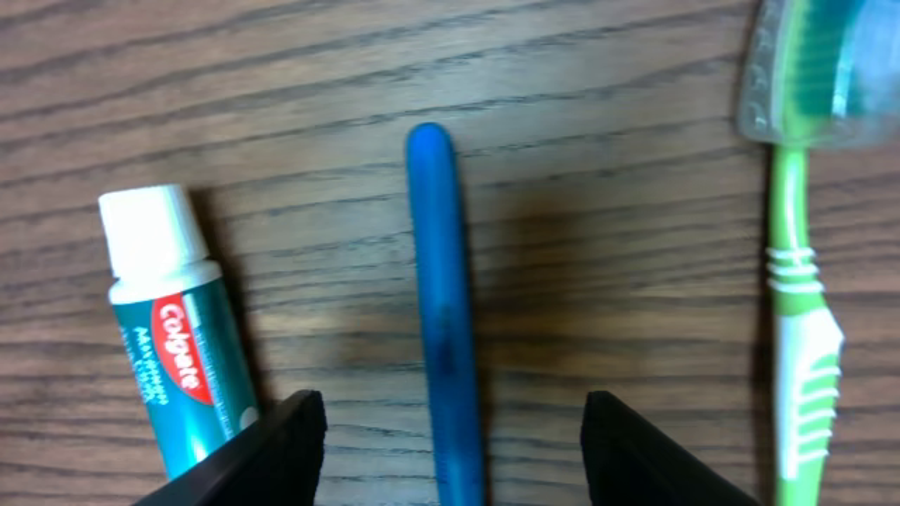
1. what depth is the green toothbrush seen at (795, 281) at
(Unit: inches) Use a full sentence.
The green toothbrush seen at (795, 281) sits 3.7 in from the camera.
2. How far across, left or right, is the green toothbrush seen at (795, 281) from the jaws? (Unit: inches) Use a full sentence.
The lateral move that lines the hand up with the green toothbrush seen at (795, 281) is 2.9 in right.
3. Please say distance from gripper finger tip until the blue stick seen at (439, 281). (Unit: inches) Use a full sentence.
The gap between the jaw tips and the blue stick seen at (439, 281) is about 1.1 in.
4. For the green toothbrush seen at (795, 281), give the up-or-down offset from the gripper's boresight in the wrist image. (Unit: inches) Use a full sentence.
In the tool frame, the up-or-down offset from the tool line to the green toothbrush seen at (795, 281) is 1.0 in up.
